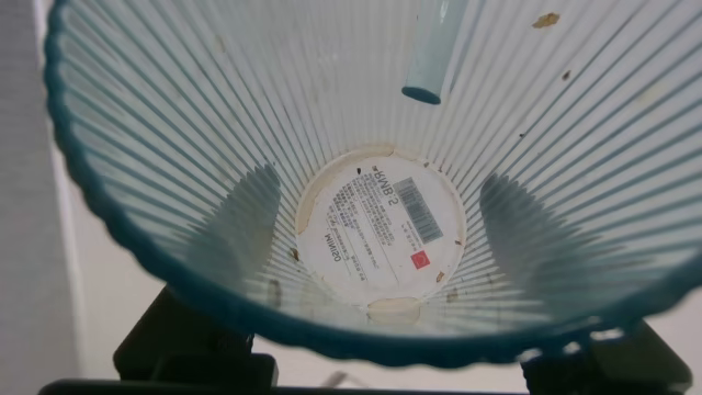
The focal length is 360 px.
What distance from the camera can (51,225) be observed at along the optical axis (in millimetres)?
402

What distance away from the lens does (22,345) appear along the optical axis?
47.0 cm

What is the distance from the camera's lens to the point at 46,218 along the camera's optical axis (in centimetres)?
39.0

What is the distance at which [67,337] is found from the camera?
1.873 feet

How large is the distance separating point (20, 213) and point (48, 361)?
0.352 metres

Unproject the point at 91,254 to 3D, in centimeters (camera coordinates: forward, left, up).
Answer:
(44.6, 32.5, -6.7)

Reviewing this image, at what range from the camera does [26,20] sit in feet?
0.865

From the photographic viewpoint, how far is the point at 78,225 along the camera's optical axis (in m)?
0.419

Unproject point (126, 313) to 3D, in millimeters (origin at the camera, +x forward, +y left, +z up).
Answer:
(520, 327, -165)

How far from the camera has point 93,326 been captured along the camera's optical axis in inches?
22.30

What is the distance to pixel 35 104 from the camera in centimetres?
30.6

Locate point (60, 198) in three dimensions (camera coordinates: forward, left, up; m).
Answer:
(0.392, 0.320, 0.004)

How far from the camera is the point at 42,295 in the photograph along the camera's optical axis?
0.453m
